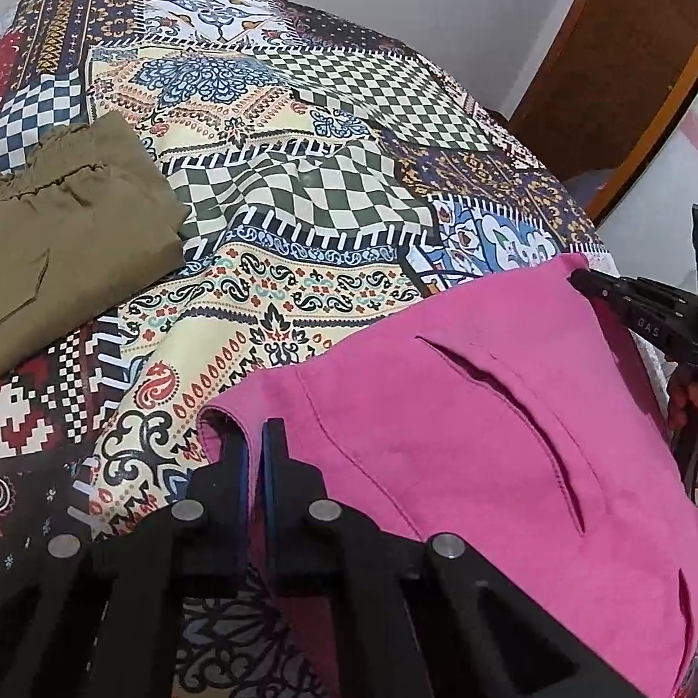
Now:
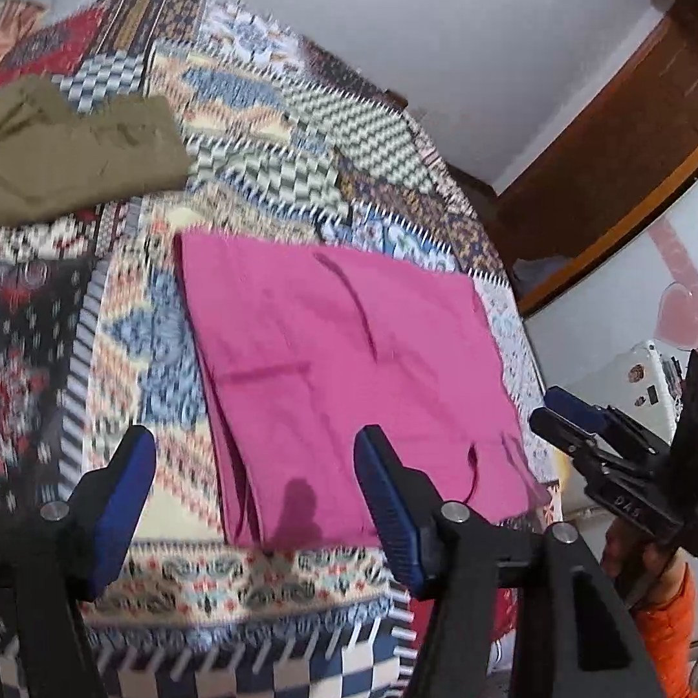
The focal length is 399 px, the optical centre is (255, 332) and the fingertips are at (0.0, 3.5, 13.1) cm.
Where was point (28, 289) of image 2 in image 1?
out of view
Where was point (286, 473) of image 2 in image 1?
out of view
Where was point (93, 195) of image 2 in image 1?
[39, 328]
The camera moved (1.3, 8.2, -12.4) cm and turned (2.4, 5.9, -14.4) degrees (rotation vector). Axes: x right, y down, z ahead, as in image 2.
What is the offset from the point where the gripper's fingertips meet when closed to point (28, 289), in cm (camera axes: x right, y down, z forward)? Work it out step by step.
In image 1: out of view, so can't triangulate
Estimated depth ≈ 23.6 cm
Right of the camera ≈ -15.3 cm
Down from the camera ≈ -2.9 cm
From the fingertips = (right, down, depth) - fingertips = (-15.3, -2.9, 23.6) - (0.0, 3.5, 13.1) = (-15.3, -6.4, 10.5) cm
Is that point where the fingertips would close? no
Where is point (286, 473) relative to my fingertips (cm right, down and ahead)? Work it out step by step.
In image 1: out of view, so can't triangulate
Estimated depth ≈ 16.1 cm
Right of the camera ≈ 1.3 cm
Down from the camera ≈ 5.9 cm
From the fingertips = (right, down, depth) - fingertips = (1.3, 5.9, 16.1) - (0.0, 3.5, 13.1) = (1.3, 2.4, 3.0) cm
Is that point where the fingertips would close? no
